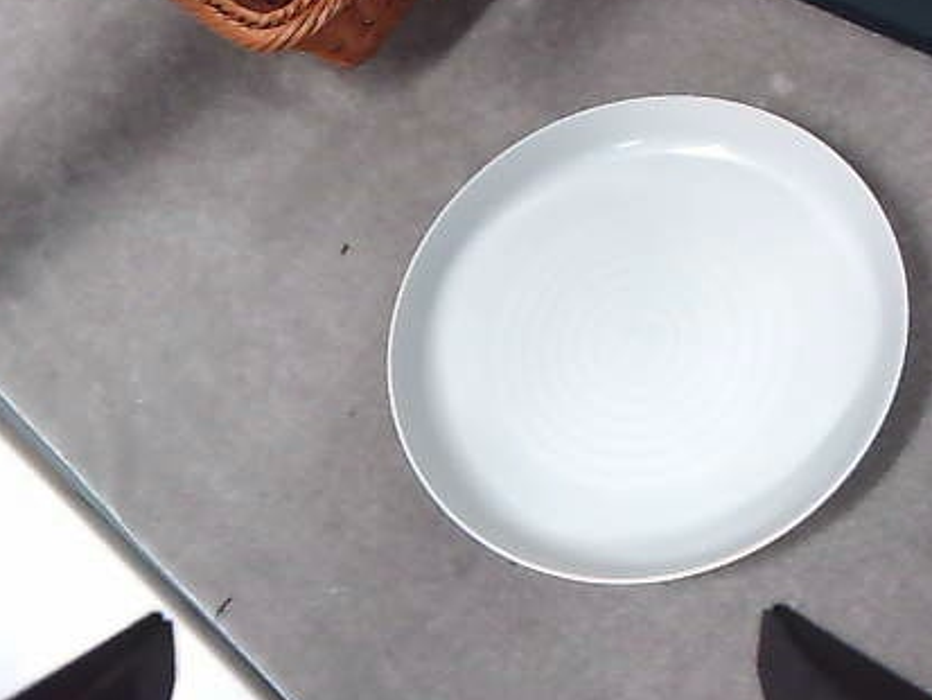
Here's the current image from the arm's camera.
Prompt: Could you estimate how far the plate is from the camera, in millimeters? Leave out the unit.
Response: 375

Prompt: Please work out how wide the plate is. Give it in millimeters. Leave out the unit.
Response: 184

